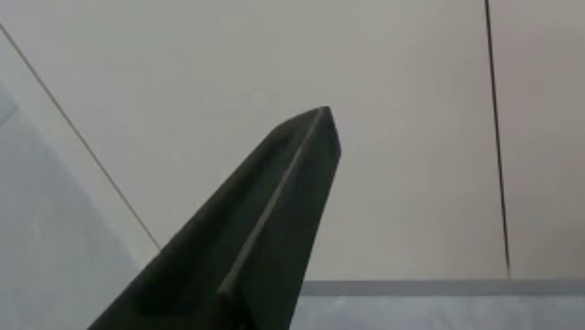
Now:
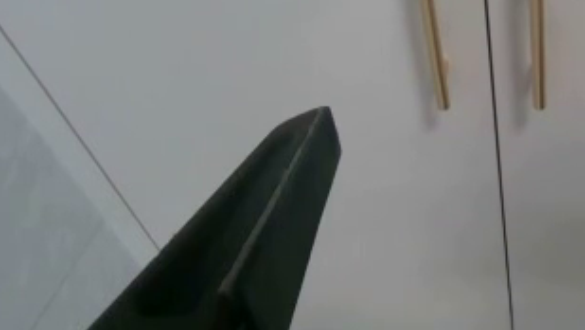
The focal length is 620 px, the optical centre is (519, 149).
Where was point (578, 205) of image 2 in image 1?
[583, 82]
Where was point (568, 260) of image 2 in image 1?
[571, 160]
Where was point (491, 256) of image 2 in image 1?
[480, 155]
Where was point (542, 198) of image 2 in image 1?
[540, 71]
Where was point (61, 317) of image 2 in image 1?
out of view
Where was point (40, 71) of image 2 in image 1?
out of view
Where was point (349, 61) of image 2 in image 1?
out of view
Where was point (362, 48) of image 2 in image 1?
out of view
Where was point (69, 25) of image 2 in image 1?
out of view
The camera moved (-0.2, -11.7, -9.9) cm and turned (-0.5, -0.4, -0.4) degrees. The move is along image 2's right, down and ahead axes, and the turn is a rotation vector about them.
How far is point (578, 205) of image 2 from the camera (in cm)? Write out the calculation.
Match in image 1: (583, 82)
Lens distortion: small
Without the rotation = (583, 82) rotated by (0.5, 0.4, 0.4) degrees = (588, 77)
Shift in y = 77 - 205 = -128 px
Pixels from centre = 77 - 149 = -72 px
Depth = (focal length × move down - pixels from centre × move ahead) / shift = (620 × (-11.7) - (-72) × (-9.9)) / (-128) = (-7254 - 712.8) / (-128) = -7966.8 / (-128) = 62.2 cm
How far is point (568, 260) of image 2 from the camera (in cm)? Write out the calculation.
Match in image 1: (571, 160)
Lens distortion: small
Without the rotation = (571, 160) rotated by (0.5, 0.4, 0.4) degrees = (575, 155)
Shift in y = 155 - 260 = -105 px
Pixels from centre = 155 - 149 = 6 px
Depth = (focal length × move down - pixels from centre × move ahead) / shift = (620 × (-11.7) - 6 × (-9.9)) / (-105) = (-7254 - (-59.4)) / (-105) = -7194.6 / (-105) = 68.5 cm
